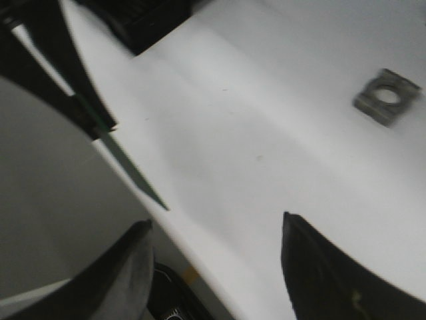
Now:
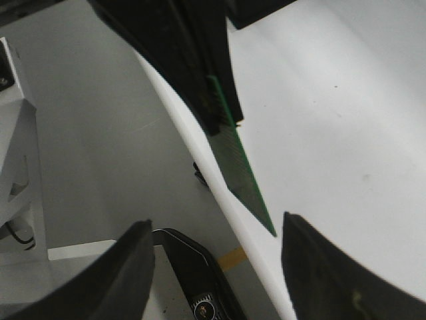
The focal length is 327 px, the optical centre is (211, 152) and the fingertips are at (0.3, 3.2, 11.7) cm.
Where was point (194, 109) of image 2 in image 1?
[73, 122]
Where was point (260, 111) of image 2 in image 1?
[165, 120]
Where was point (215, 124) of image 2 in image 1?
[94, 131]
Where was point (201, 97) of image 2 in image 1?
[74, 111]
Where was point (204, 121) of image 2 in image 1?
[84, 130]
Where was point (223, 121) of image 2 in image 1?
[99, 127]
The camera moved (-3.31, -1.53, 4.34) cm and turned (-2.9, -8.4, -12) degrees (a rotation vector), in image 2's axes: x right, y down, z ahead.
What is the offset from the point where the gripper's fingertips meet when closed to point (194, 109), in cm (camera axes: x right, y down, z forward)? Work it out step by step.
Match in image 1: (73, 122)
Lens distortion: small
With the camera's turn undone = (73, 122) rotated by (2.9, 8.4, 12) degrees = (136, 85)
Parallax in x = 136 - 194 = -58 px
Pixels from centre = 136 - 211 = -75 px
Depth = (focal length · move right - pixels from centre · move ahead) / parallax = (327 · (-3.31) - (-75) · 4.34) / (-58) = (-1082.37 - (-325.5)) / (-58) = -756.87 / (-58) = 13.0 cm
Right of the camera = (x - centre x) · depth / focal length = (194 - 211) · 13.0 / 327 = -0.7 cm
Down from the camera = (y - centre y) · depth / focal length = (109 - 152) · 13.0 / 327 = -1.7 cm
Offset = (right, down, depth) - fingertips = (-0.7, -1.7, 13.0) - (0.3, 3.2, 11.7) = (-1.0, -4.9, 1.3) cm
Would the fingertips close on that exact spot? no
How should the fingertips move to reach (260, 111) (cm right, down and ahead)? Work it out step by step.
Match in image 1: (165, 120)
Lens distortion: small
With the camera's turn undone = (165, 120) rotated by (2.9, 8.4, 12) degrees = (222, 100)
Parallax in x = 222 - 260 = -38 px
Pixels from centre = 222 - 211 = 11 px
Depth = (focal length · move right - pixels from centre · move ahead) / parallax = (327 · (-3.31) - 11 · 4.34) / (-38) = (-1082.37 - 47.74) / (-38) = -1130.11 / (-38) = 29.7 cm
Right of the camera = (x - centre x) · depth / focal length = (260 - 211) · 29.7 / 327 = 4.5 cm
Down from the camera = (y - centre y) · depth / focal length = (111 - 152) · 29.7 / 327 = -3.7 cm
Offset = (right, down, depth) - fingertips = (4.5, -3.7, 29.7) - (0.3, 3.2, 11.7) = (4.2, -6.9, 18.0) cm
Would the fingertips close on that exact spot? no
